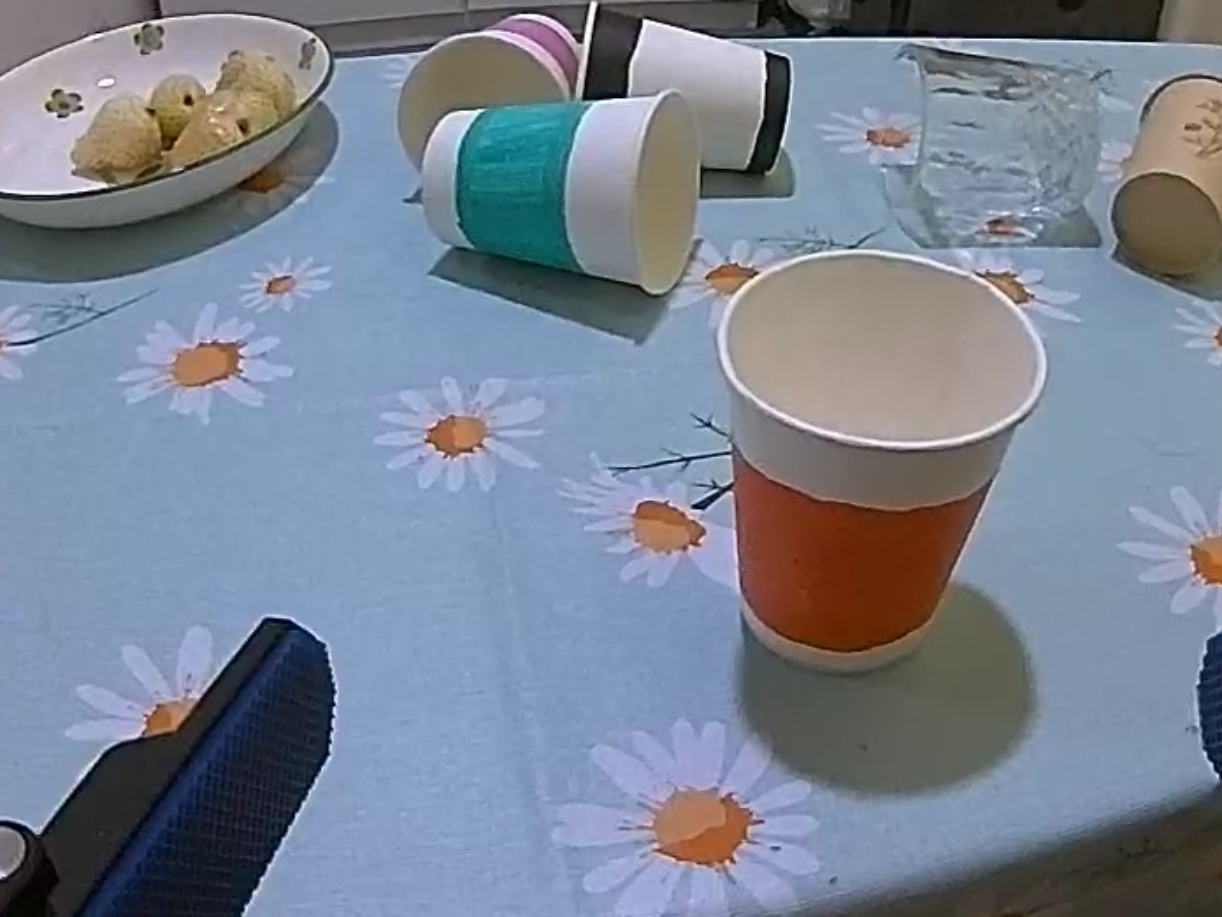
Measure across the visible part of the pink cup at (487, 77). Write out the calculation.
Actual size ~ 8.3 cm
Opposite edges: (395, 116), (574, 41)
Apparent size = sqrt((574 - 395)**2 + (116 - 41)**2) = 194 px
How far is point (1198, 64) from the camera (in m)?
0.694
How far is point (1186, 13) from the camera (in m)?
1.373
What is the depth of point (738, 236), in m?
0.449
